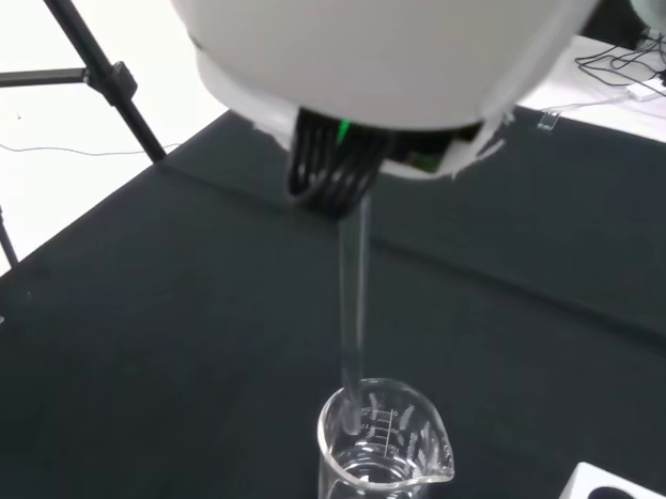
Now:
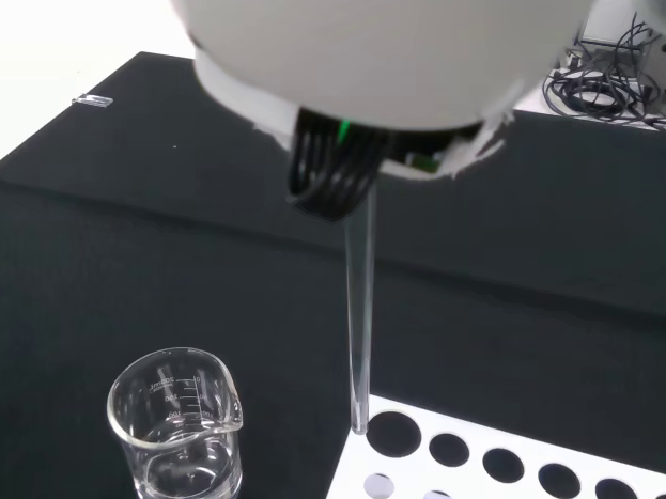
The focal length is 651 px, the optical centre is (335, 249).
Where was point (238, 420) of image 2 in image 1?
[447, 469]
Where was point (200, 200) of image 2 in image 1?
[368, 213]
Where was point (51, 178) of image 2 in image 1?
[224, 174]
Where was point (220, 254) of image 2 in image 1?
[390, 273]
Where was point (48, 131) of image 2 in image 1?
[220, 126]
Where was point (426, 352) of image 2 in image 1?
[616, 412]
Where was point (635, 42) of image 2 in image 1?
out of view
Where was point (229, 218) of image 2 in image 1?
[397, 235]
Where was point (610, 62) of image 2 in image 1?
out of view
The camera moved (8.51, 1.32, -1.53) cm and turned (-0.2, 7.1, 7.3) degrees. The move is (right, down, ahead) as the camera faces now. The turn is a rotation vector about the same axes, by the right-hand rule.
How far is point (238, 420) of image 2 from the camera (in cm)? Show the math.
Same point in image 1: (447, 469)
Lens distortion: small
With the camera's turn undone = (447, 469) rotated by (0.2, -7.1, -7.3) degrees = (392, 452)
Parallax in x = 392 - 238 = 154 px
Pixels from centre = 392 - 335 = 57 px
Depth = (focal length · move right - pixels from centre · move ahead) / parallax = (651 · 8.51 - 57 · (-1.53)) / 154 = (5540.01 - (-87.21)) / 154 = 5627.22 / 154 = 36.5 cm
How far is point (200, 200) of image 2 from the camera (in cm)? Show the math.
Same point in image 1: (368, 213)
Lens distortion: small
With the camera's turn undone = (368, 213) rotated by (0.2, -7.1, -7.3) degrees = (282, 212)
Parallax in x = 282 - 200 = 82 px
Pixels from centre = 282 - 335 = -53 px
Depth = (focal length · move right - pixels from centre · move ahead) / parallax = (651 · 8.51 - (-53) · (-1.53)) / 82 = (5540.01 - 81.09) / 82 = 5458.92 / 82 = 66.6 cm
